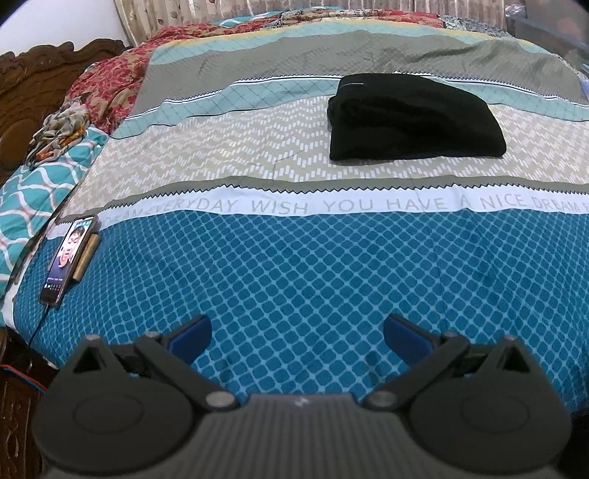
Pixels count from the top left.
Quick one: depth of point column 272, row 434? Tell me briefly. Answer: About 48 mm.
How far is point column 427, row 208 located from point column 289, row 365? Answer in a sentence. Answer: My estimate is 203 mm.
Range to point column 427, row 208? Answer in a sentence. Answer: It's about 262 mm away.
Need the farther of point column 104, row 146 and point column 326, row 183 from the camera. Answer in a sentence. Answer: My answer is point column 104, row 146.
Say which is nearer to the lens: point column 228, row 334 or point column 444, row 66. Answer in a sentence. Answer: I'd say point column 228, row 334.
